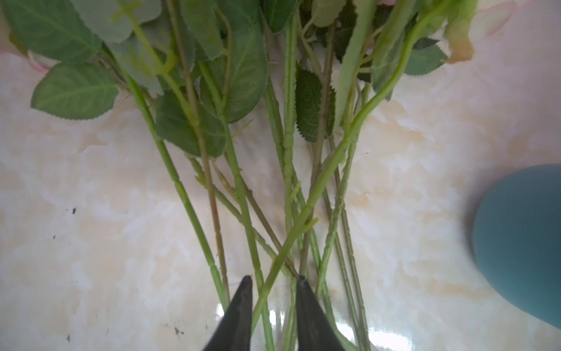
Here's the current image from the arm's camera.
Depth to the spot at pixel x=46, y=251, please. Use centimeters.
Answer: Approximately 17.1 centimeters.
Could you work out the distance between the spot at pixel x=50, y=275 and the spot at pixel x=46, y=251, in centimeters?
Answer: Approximately 2.0 centimeters.
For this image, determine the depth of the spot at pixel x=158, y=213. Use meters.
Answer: Approximately 0.166 meters.
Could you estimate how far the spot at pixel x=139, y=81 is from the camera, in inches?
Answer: Approximately 3.8 inches.
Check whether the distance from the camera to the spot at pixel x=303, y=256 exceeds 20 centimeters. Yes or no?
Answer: No.
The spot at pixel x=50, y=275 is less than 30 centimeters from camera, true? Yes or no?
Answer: Yes.
